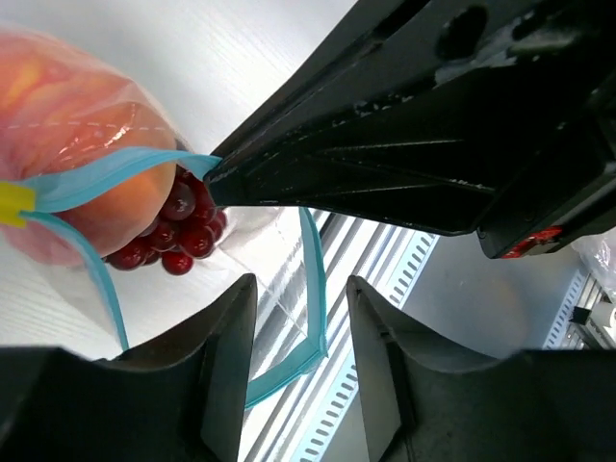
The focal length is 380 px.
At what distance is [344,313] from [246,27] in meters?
0.282

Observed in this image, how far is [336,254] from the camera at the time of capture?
381 mm

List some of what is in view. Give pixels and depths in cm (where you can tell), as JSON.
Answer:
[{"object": "dark red grapes", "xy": [178, 232], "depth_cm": 18.3}, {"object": "zipper", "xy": [313, 261]}]

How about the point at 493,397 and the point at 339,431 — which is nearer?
the point at 493,397

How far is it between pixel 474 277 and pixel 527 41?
48.0cm

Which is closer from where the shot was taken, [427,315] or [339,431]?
[339,431]

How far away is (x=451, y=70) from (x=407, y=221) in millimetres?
57

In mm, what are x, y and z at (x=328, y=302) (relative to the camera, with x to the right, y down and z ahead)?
(20, 70, 383)

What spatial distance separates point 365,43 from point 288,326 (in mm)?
311

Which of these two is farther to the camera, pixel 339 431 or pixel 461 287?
pixel 461 287

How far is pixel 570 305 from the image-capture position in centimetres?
64.1

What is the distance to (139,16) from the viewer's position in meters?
0.267

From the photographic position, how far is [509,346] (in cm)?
55.9

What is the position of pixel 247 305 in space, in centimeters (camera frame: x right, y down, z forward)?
(-1.9, 2.2, 11.4)

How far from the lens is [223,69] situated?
30.2 cm

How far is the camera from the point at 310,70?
3.63 inches

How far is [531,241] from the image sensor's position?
101 millimetres

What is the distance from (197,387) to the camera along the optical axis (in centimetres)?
6.3
